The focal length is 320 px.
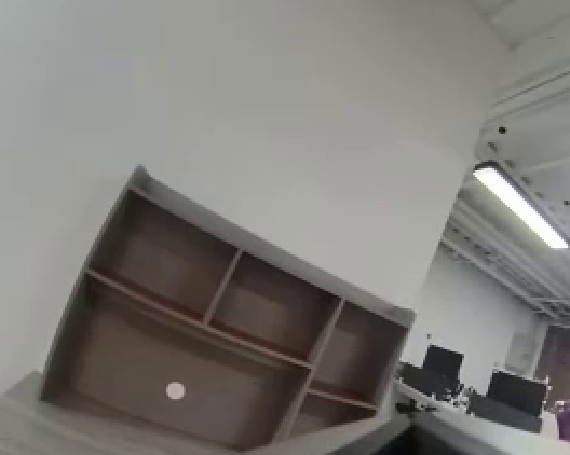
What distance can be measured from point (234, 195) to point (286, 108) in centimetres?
32.9

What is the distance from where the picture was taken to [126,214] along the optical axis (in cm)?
87.8

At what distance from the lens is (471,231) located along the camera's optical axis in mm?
3756

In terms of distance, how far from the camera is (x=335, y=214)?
3.528ft

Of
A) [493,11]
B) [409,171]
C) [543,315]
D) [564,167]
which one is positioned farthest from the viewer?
[543,315]

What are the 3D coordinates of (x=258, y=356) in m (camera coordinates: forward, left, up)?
(0.945, 0.092, -0.380)

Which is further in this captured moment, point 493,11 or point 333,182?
point 493,11

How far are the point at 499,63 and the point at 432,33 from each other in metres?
0.482

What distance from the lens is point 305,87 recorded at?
1082mm

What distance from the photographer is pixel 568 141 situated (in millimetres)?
1729

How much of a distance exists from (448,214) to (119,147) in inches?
45.88

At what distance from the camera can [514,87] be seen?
1664 millimetres

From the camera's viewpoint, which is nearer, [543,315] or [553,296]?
[553,296]

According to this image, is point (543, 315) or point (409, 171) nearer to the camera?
point (409, 171)

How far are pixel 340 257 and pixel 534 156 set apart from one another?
7.048 ft

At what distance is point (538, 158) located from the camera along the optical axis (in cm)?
206.1

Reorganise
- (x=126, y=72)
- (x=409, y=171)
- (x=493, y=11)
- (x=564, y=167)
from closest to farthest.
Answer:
(x=126, y=72) → (x=409, y=171) → (x=493, y=11) → (x=564, y=167)

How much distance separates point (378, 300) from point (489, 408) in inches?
86.44

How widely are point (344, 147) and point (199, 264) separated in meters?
0.600

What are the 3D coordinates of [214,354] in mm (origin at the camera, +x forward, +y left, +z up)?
(918, 212, -358)

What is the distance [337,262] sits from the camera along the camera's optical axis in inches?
41.87

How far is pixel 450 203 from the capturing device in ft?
3.978

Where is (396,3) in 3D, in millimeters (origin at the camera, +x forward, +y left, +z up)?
(1222, -419, 989)
